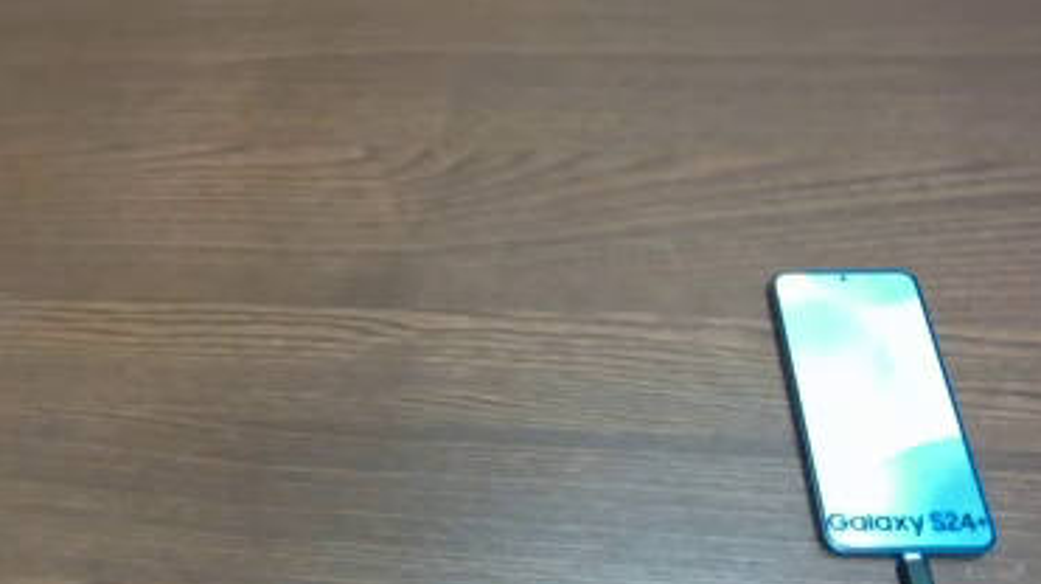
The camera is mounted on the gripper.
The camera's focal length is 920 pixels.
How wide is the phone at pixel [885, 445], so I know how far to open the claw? Approximately 0.078 meters.
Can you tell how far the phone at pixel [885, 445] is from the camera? Approximately 0.431 meters.
